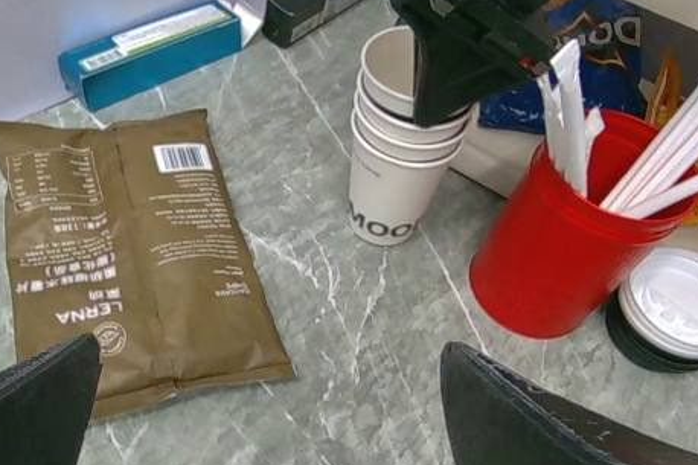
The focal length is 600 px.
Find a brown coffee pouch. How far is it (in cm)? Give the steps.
Location: (133, 256)
Edge pixels: (9, 278), (239, 230)
Apparent size = √((239 - 9)² + (278 - 230)²) = 235 px
True size ≈ 18.3 cm
Distance from the camera = focal length × true size / apparent size = 600 × 18.3 / 235 = 46.7 cm
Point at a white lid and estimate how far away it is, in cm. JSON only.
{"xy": [681, 302], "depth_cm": 47.1}
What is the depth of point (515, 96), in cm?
58.7
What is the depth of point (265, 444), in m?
0.426
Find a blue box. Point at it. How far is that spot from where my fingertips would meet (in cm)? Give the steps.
Where the fingertips would meet: pixel (266, 353), depth ≈ 14.9 cm
Blue box: pixel (148, 49), depth ≈ 59.3 cm
Forward = object depth - fingertip depth = 59.3 - 14.9 = 44.4 cm
Right of the fingertips ≈ -13.6 cm
Down from the fingertips ≈ -25.0 cm
Straight-line distance = √(forward² + right² + down²) = √(44.4² + (-13.6)² + (-25.0)²) = 52.7 cm
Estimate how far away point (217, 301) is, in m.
0.456
